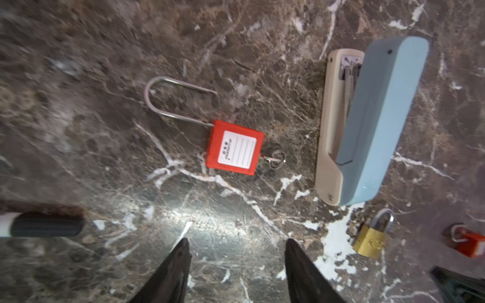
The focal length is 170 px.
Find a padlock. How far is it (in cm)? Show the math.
Pixel: (369, 244)
Opposite edges: (362, 226), (385, 236)
Apparent size = √((385 - 362)² + (236 - 226)²) = 25 px
Physical size ≈ 3.6 cm
Distance from the camera = focal length × physical size / apparent size = 170 × 3.6 / 25 = 24.5 cm
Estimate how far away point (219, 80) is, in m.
0.15
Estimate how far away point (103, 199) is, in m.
0.14
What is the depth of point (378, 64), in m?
0.13
